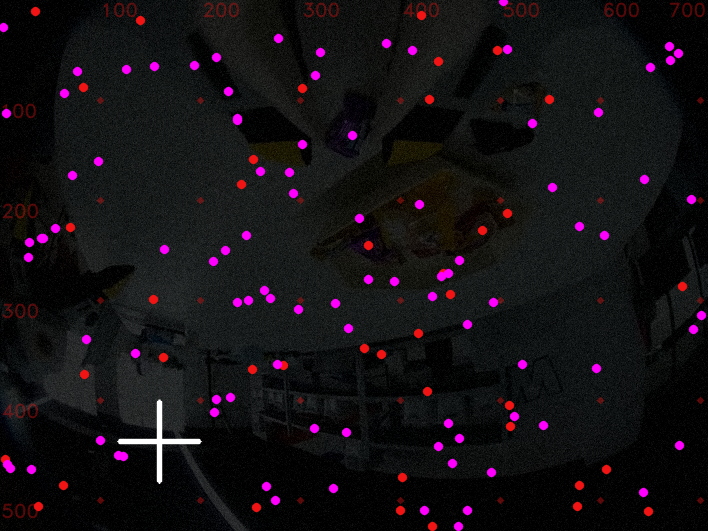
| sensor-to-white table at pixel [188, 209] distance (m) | 0.2 |
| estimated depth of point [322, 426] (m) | 2.8 |
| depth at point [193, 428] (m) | 3.4 |
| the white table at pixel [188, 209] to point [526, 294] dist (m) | 0.9 |
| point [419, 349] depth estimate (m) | 2.3 |
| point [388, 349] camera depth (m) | 2.3 |
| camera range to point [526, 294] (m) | 0.6 |
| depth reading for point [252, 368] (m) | 4.2 |
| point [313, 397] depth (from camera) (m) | 2.7 |
